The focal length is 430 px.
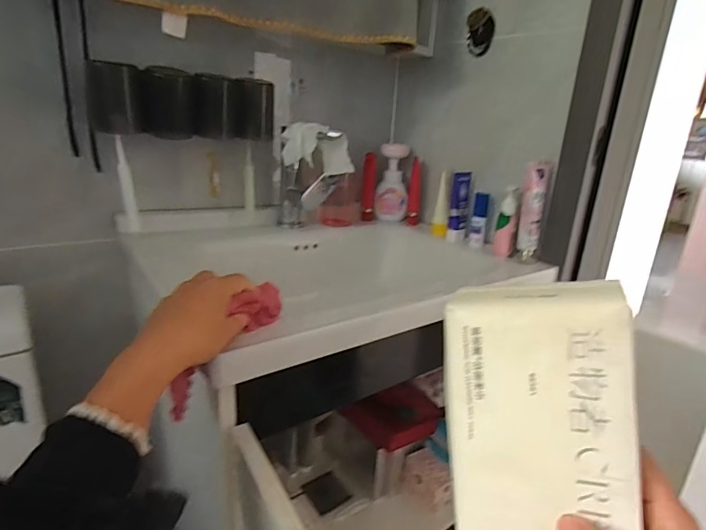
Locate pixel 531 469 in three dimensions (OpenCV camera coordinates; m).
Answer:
(0.105, 0.120, 0.245)

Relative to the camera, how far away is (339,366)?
1332 millimetres

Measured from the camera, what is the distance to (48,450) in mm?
305

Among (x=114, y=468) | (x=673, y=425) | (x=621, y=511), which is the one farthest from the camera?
(x=673, y=425)

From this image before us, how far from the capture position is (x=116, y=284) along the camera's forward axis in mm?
817

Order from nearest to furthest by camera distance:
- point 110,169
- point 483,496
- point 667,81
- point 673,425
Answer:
point 483,496 → point 673,425 → point 110,169 → point 667,81

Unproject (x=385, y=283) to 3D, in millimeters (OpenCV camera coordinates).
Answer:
(72, 39, 928)

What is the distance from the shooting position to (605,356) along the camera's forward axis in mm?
225

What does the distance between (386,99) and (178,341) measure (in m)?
0.86

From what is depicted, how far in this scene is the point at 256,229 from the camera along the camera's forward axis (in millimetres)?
846

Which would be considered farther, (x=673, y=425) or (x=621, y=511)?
(x=673, y=425)

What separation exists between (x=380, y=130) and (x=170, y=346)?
85.2 cm

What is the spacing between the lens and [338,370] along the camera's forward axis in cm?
133.3

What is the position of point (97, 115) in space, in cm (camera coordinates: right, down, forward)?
(-38.2, -22.5, 68.5)

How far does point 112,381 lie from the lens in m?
0.32

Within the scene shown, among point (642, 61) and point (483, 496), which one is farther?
point (642, 61)

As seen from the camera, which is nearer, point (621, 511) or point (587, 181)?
point (621, 511)

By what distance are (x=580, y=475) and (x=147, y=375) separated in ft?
0.96

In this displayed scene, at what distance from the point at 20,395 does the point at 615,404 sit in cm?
68.6

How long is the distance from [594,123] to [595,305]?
55.1 centimetres

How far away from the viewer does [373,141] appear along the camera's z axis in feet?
3.53

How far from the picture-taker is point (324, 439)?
952 mm

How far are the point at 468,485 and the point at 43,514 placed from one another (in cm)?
26.7
